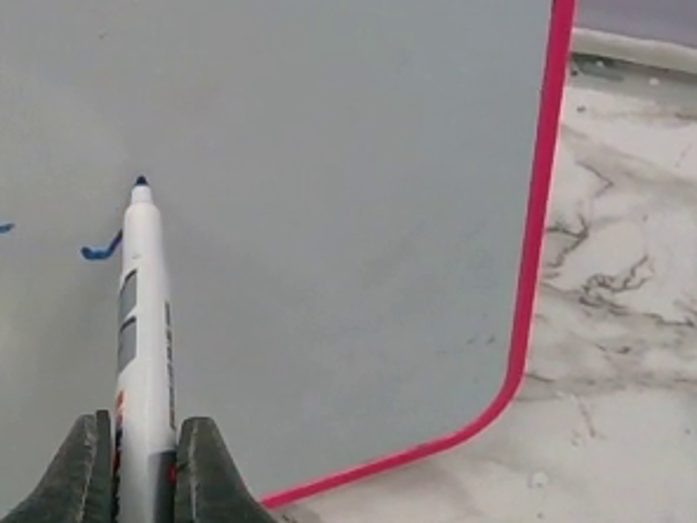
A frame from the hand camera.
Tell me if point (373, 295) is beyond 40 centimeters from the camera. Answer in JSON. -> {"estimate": false}
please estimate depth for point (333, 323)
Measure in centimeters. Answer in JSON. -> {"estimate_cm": 24.8}
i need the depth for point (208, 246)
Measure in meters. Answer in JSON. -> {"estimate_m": 0.217}
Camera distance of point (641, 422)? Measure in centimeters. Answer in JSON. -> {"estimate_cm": 33.9}
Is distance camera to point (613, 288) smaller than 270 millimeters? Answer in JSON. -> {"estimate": false}
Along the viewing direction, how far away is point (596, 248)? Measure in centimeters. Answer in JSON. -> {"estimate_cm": 37.8}
